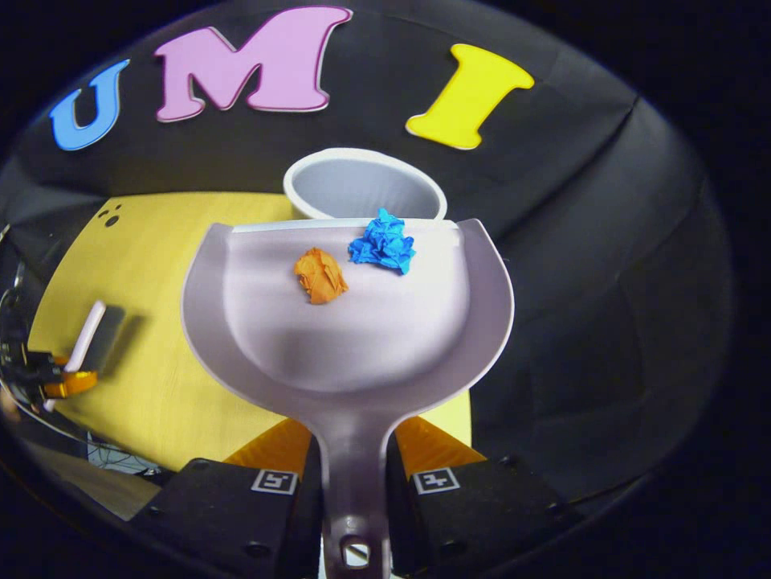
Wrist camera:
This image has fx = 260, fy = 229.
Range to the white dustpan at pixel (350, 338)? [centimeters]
16.7 centimeters
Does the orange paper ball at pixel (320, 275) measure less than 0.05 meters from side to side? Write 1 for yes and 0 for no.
1
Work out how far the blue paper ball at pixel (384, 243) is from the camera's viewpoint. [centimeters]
17.6 centimeters
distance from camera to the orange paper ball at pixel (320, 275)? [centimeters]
17.7 centimeters
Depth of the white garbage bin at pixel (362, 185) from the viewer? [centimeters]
42.4 centimeters
